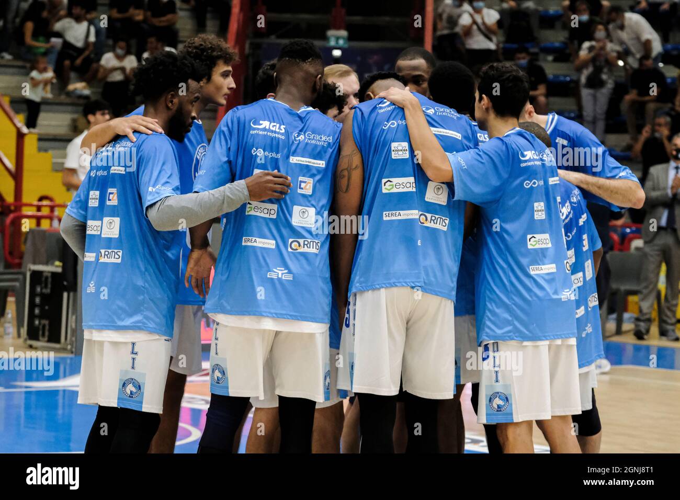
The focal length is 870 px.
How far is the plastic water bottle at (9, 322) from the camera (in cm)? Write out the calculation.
Opposite edges: (8, 309), (8, 339)
Actual size: about 33.5 cm
Size in the image = 339 - 309 = 30 px
Distance from the camera = focal length * actual size / size in the image = 870 * 33.5 / 30 = 971.5 cm
